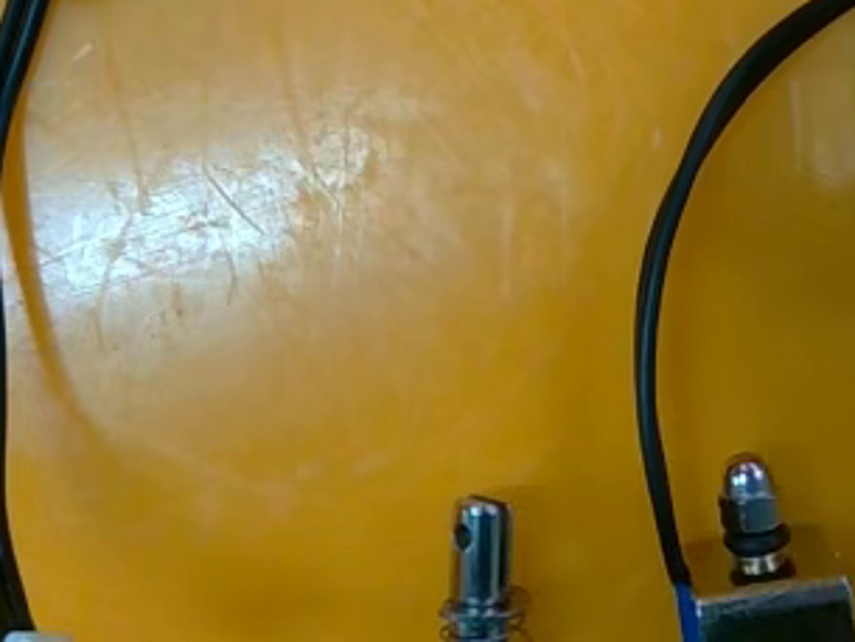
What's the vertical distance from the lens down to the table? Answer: The camera is at 4.2 inches.
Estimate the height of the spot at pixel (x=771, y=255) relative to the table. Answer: It's 0.0 inches up.
